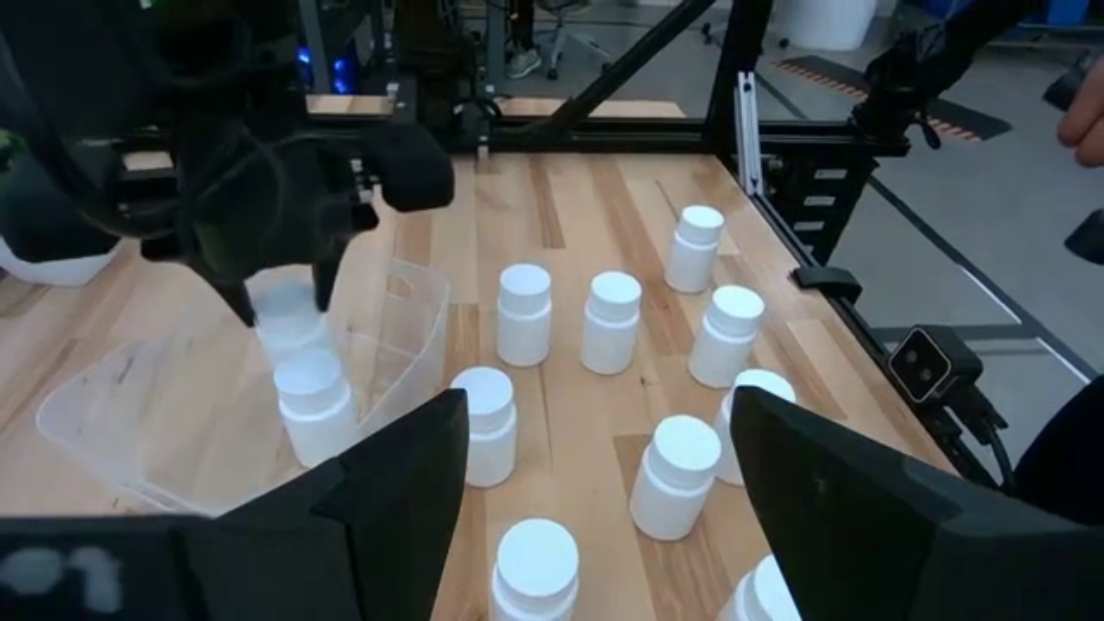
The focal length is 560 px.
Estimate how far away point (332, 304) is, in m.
0.466
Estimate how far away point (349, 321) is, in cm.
45.2
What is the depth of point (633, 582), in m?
0.307
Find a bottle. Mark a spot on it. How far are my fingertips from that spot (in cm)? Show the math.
Where the fingertips would meet: pixel (607, 413), depth: about 11.0 cm
Bottle: pixel (680, 457), depth: about 28.8 cm
Ahead = object depth - fingertip depth = 28.8 - 11.0 = 17.8 cm
Right of the fingertips: about 5.4 cm
Down from the fingertips: about 5.4 cm
Straight-line distance = sqrt(ahead^2 + right^2 + down^2) = sqrt(17.8^2 + 5.4^2 + 5.4^2) = 19.4 cm
